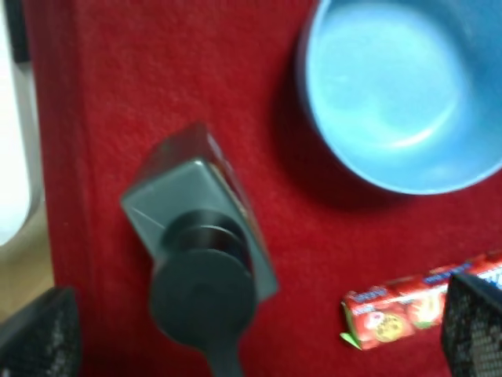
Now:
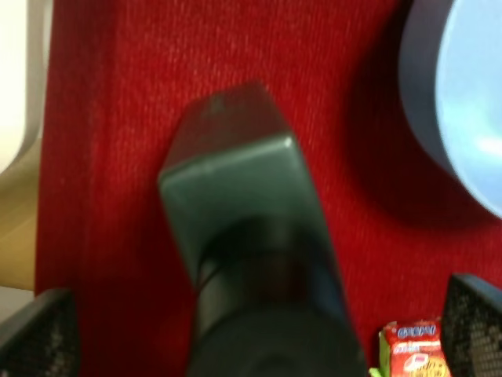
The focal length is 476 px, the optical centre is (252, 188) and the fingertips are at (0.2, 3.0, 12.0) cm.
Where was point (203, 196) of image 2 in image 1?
[152, 207]
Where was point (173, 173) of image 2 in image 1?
[128, 195]
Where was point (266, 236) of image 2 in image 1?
[198, 221]
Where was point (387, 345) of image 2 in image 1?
[348, 311]
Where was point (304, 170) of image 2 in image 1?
[215, 178]
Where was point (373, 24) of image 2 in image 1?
[277, 65]
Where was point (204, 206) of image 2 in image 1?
[154, 213]
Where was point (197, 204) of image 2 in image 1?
[149, 213]
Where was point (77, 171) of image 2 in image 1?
[75, 215]
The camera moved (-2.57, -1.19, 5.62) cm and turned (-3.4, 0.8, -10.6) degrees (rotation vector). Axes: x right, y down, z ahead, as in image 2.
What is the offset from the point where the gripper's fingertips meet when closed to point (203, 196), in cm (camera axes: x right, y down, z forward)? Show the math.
In image 1: (152, 207)
Lens distortion: small
Without the rotation = (152, 207) rotated by (3.4, -0.8, 10.6) degrees = (146, 160)
Parallax in x = 146 − 203 = -57 px
Pixels from centre = 146 − 252 = -106 px
Depth = (focal length × move right − pixels from centre × move ahead) / parallax = (476 × (-2.57) − (-106) × 5.62) / (-57) = (-1223.32 − (-595.72)) / (-57) = -627.6 / (-57) = 11.0 cm
Right of the camera = (x − centre x) × depth / focal length = (203 − 252) × 11.0 / 476 = -1.1 cm
Down from the camera = (y − centre y) × depth / focal length = (196 − 188) × 11.0 / 476 = 0.2 cm
From the fingertips = (right, down, depth) − fingertips = (-1.1, 0.2, 11.0) − (0.2, 3.0, 12.0) = (-1.3, -2.8, -1.0) cm
If I closed now, would that point be between the fingertips? no
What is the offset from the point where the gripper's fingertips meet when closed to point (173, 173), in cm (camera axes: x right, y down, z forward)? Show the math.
In image 1: (128, 195)
Lens distortion: small
Without the rotation = (128, 195) rotated by (3.4, -0.8, 10.6) degrees = (124, 143)
Parallax in x = 124 − 173 = -49 px
Pixels from centre = 124 − 252 = -128 px
Depth = (focal length × move right − pixels from centre × move ahead) / parallax = (476 × (-2.57) − (-128) × 5.62) / (-49) = (-1223.32 − (-719.36)) / (-49) = -503.96 / (-49) = 10.3 cm
Right of the camera = (x − centre x) × depth / focal length = (173 − 252) × 10.3 / 476 = -1.7 cm
Down from the camera = (y − centre y) × depth / focal length = (173 − 188) × 10.3 / 476 = -0.3 cm
From the fingertips = (right, down, depth) − fingertips = (-1.7, -0.3, 10.3) − (0.2, 3.0, 12.0) = (-1.9, -3.3, -1.7) cm
If I closed now, would that point be between the fingertips? no
